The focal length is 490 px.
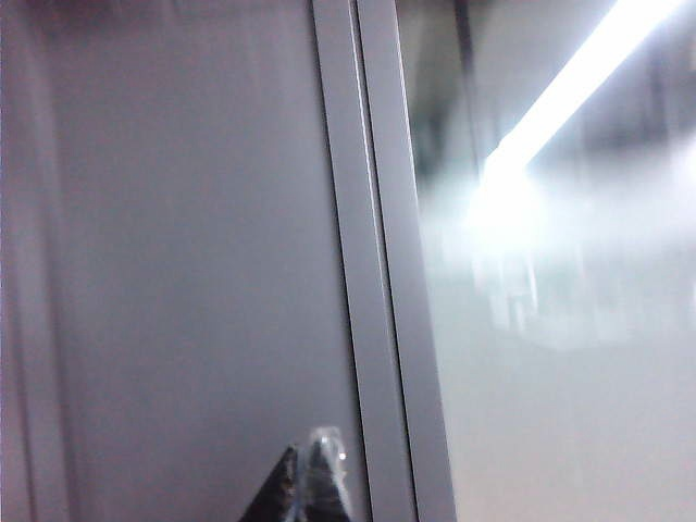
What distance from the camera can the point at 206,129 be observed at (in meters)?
0.343

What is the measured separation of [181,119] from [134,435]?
0.729 ft

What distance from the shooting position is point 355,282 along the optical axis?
0.321m

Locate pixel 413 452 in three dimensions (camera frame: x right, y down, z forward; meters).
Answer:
(0.038, 0.123, 0.316)

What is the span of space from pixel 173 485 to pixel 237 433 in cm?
5.8

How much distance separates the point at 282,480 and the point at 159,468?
1.006ft

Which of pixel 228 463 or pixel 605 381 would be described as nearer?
pixel 228 463

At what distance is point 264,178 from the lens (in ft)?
1.095

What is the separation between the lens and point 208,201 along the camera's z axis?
1.111 ft

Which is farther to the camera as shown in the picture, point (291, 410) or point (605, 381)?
point (605, 381)

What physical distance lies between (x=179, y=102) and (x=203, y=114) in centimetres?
2.0

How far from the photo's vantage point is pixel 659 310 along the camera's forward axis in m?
0.574

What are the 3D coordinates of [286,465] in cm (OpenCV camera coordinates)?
(-1.2, 3.5, 8.5)

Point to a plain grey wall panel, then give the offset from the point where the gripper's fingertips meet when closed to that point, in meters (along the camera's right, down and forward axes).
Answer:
(185,273), offset (-0.107, -0.027, 0.245)

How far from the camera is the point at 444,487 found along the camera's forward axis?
31.4cm

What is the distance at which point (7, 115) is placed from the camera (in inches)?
13.67

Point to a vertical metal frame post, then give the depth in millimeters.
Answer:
[375, 273], 319 millimeters

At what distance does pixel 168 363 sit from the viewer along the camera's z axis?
34.2 cm
